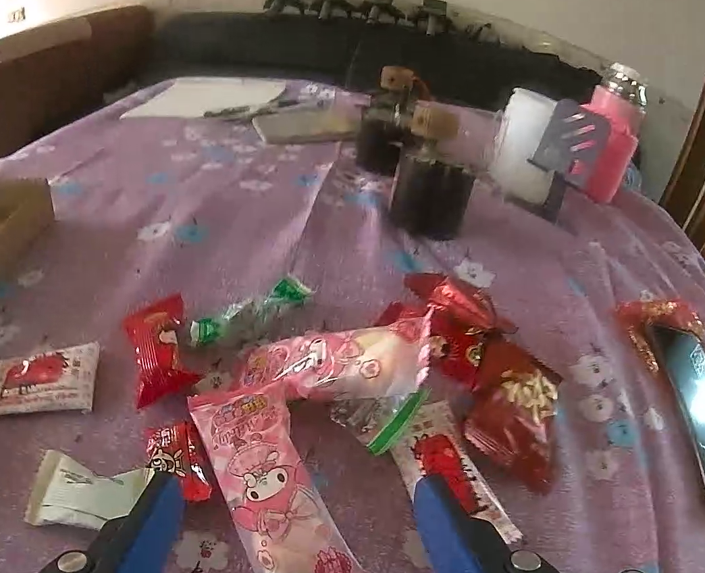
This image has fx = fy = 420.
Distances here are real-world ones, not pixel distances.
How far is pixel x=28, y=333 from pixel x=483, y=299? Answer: 25.1 centimeters
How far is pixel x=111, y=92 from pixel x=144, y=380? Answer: 164.7 centimeters
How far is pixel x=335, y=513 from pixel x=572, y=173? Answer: 34.4 centimeters
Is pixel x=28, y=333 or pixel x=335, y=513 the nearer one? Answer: pixel x=335, y=513
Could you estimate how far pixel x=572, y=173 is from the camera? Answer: 33.5 centimeters
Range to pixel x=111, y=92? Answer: 131.6 centimeters
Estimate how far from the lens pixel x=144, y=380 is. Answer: 16.0 centimeters
